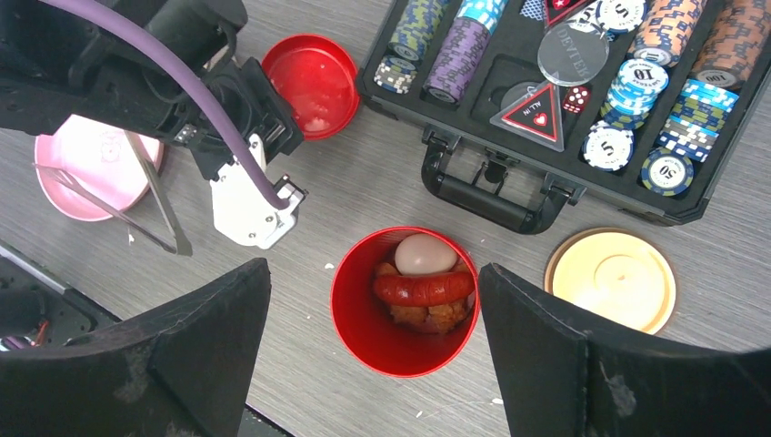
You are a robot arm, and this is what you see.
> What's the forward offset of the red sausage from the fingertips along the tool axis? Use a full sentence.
The approach-axis offset between the TCP and the red sausage is 100 millimetres.
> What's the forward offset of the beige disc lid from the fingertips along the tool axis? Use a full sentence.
The approach-axis offset between the TCP and the beige disc lid is 119 millimetres.
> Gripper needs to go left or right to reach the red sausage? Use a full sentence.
Relative to the gripper, the red sausage is on the right.
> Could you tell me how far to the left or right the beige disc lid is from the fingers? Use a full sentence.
The TCP must translate sideways to align with the beige disc lid, by 219 millimetres right.
